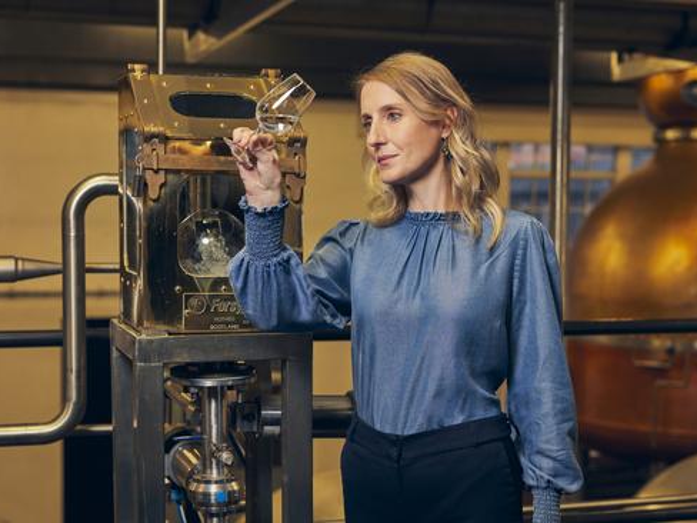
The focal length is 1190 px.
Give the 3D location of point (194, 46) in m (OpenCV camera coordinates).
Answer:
(-0.58, -0.82, 4.55)

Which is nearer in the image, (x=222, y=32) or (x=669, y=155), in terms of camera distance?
(x=222, y=32)

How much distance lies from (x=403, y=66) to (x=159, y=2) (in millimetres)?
819

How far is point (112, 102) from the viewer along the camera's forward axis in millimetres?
7159

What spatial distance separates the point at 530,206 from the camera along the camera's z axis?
29.9ft

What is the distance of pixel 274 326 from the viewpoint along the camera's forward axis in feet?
5.37

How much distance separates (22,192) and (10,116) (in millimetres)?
454

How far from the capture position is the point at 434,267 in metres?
1.58

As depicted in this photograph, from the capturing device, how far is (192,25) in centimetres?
452

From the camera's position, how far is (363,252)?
166 centimetres

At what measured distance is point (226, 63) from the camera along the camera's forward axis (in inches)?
226

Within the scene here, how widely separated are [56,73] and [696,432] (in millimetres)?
3716

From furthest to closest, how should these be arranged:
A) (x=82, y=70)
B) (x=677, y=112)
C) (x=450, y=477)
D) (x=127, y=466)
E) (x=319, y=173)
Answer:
(x=319, y=173), (x=82, y=70), (x=677, y=112), (x=127, y=466), (x=450, y=477)

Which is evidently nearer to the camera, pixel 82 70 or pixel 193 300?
pixel 193 300

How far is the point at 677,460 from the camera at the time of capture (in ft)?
17.0

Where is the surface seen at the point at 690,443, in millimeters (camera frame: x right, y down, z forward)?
(1451, 773, 4988)

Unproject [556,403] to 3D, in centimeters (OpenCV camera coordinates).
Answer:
(28, 19, 157)

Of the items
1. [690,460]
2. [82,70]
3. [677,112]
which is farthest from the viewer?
[82,70]

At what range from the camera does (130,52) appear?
18.6 ft

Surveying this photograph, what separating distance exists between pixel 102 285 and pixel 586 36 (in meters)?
3.67

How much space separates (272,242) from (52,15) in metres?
3.29

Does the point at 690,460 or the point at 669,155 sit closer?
the point at 690,460

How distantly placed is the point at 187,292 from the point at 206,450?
0.81 feet
